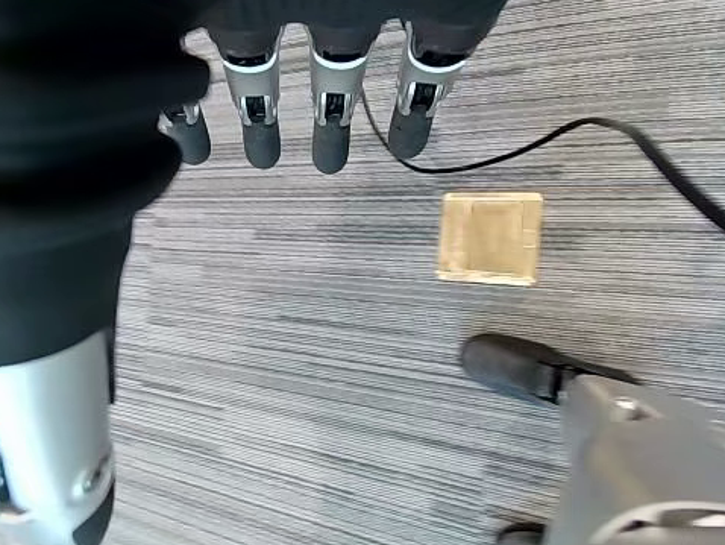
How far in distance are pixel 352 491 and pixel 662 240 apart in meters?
0.456

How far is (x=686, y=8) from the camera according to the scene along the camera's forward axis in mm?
534

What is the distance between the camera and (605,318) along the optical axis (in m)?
0.554

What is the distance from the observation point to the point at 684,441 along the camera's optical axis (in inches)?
9.49

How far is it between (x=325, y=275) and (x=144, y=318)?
31.9cm

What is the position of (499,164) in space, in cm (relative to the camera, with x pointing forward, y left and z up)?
(58.1, -15.5, 12.4)

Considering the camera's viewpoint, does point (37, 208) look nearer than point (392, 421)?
Yes

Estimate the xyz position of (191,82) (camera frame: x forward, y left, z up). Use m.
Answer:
(0.061, 0.022, 0.025)

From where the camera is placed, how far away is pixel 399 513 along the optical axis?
2.006ft

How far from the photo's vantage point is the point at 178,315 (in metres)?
0.707

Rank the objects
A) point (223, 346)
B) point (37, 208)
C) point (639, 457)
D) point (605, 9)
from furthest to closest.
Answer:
point (223, 346) > point (605, 9) > point (639, 457) > point (37, 208)

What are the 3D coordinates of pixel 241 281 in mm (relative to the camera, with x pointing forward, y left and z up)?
(673, 174, -13)

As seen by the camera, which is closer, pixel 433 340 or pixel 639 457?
pixel 639 457

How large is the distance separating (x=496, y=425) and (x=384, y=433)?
13.3cm

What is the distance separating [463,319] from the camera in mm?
591

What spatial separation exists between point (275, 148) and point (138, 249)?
63.1cm

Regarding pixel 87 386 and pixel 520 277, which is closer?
pixel 87 386

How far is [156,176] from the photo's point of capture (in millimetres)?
59

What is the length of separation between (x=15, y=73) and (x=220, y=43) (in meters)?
0.091

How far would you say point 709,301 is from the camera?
20.93 inches

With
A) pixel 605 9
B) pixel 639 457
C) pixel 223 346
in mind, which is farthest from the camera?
pixel 223 346

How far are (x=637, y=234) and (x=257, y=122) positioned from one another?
49.3cm

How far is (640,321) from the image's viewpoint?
1.790ft
